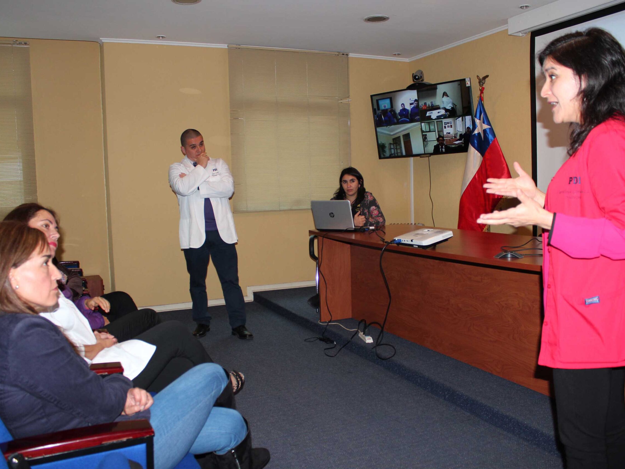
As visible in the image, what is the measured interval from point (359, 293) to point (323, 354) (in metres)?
0.64

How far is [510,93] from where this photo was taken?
15.1 ft

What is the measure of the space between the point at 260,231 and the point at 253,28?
2021 millimetres

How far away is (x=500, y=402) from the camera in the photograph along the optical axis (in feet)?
7.99

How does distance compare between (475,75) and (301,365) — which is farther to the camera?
(475,75)

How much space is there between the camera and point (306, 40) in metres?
5.06

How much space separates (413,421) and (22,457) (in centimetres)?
182

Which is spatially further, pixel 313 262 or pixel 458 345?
pixel 313 262

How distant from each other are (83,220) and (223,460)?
3.88m

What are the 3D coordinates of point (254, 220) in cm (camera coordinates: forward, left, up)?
(540, 62, 15)

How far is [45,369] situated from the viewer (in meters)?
1.25

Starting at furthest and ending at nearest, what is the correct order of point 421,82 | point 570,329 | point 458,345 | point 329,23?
point 421,82
point 329,23
point 458,345
point 570,329

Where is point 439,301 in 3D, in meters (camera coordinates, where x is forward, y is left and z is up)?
(3.12, -0.79, -0.42)

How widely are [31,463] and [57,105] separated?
441cm

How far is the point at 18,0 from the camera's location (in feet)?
12.4

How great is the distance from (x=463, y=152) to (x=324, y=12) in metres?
1.91

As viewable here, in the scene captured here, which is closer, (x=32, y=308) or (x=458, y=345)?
(x=32, y=308)

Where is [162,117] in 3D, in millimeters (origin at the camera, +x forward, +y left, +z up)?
(4984, 1468, 1141)

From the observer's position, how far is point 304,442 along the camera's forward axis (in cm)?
235

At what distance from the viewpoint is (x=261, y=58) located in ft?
17.3

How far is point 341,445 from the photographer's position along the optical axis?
91.0 inches

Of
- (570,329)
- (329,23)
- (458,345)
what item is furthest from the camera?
(329,23)

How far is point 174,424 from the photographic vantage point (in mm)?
1439
